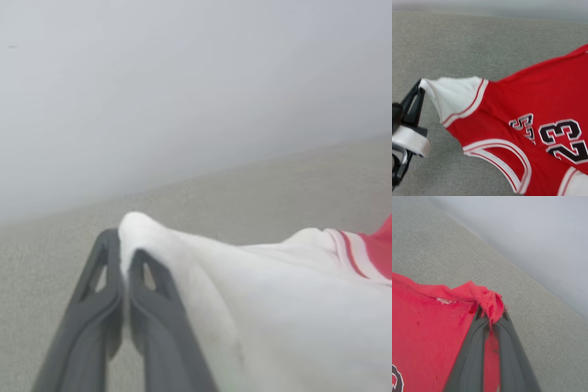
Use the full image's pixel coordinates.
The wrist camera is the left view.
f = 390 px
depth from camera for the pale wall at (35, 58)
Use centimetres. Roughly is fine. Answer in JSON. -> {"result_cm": 50}
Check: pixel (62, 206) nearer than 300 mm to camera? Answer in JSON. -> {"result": false}
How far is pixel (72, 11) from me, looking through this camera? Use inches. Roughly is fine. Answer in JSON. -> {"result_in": 19}
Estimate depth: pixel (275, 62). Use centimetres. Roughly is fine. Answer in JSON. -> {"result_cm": 60}
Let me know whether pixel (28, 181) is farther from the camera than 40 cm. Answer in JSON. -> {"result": true}
